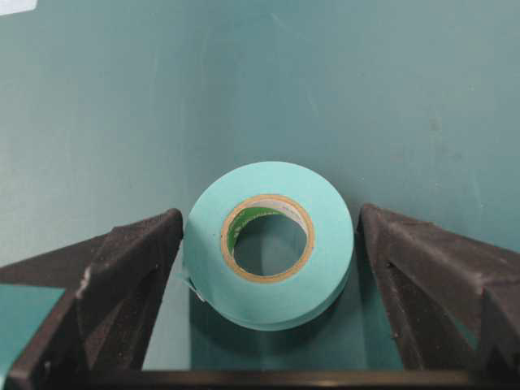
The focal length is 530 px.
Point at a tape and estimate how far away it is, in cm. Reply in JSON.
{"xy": [286, 300], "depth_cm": 15.5}
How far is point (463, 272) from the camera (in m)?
0.096
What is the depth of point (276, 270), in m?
0.172
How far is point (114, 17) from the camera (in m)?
0.231
